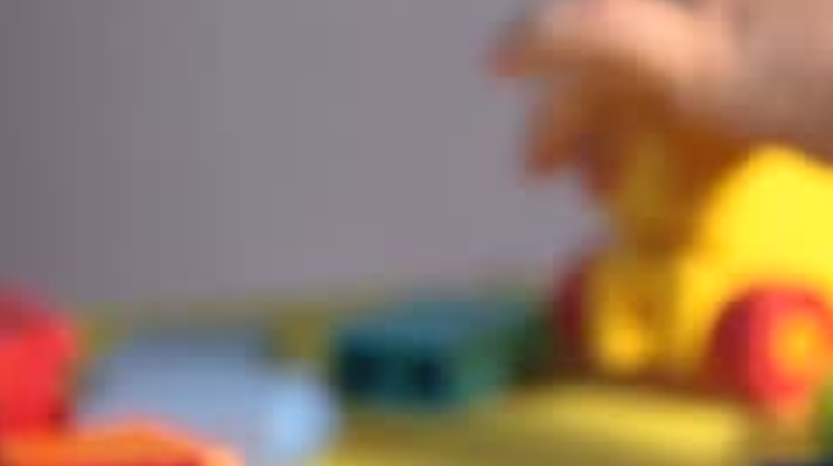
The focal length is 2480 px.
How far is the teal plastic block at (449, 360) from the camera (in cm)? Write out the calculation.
Endpoints: (330, 359), (542, 350)
Real span ≈ 6.6 cm
Apparent span = √((542 − 330)² + (359 − 350)²) = 212 px
Depth = focal length × real span / apparent span = 2480 × 6.6 / 212 = 77.2 cm
